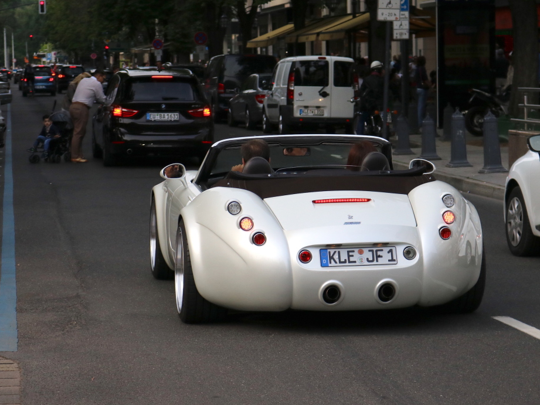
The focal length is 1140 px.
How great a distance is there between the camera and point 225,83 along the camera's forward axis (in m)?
34.8

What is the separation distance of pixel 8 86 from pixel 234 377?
3964cm

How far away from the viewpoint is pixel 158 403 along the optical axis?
535 centimetres

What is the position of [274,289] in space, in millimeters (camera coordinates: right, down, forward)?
(24, 508, 6603)

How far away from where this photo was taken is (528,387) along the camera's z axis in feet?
18.1

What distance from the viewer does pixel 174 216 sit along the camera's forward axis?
8.06 meters

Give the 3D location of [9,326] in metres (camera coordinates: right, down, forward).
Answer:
(-1.66, 0.79, 7.28)

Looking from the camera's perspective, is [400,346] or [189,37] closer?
[400,346]

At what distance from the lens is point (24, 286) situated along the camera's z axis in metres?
8.77

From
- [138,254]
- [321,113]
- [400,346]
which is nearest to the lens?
[400,346]

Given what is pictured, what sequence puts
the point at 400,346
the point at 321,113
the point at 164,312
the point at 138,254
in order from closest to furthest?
the point at 400,346, the point at 164,312, the point at 138,254, the point at 321,113

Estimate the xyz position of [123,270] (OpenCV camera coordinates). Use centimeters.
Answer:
(-122, 57, 946)

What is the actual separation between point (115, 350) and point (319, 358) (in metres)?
1.19

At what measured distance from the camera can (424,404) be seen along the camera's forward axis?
5.25m

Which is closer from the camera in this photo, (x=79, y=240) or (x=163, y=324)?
(x=163, y=324)

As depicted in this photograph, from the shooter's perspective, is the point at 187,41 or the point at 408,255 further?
the point at 187,41

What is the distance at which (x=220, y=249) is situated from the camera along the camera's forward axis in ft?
22.1

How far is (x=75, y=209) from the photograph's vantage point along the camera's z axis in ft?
46.2

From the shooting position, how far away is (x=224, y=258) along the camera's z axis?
6719 millimetres

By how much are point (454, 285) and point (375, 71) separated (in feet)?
56.3

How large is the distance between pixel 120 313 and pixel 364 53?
158 ft

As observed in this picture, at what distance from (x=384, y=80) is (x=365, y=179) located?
569 inches

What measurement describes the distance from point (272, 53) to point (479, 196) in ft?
192
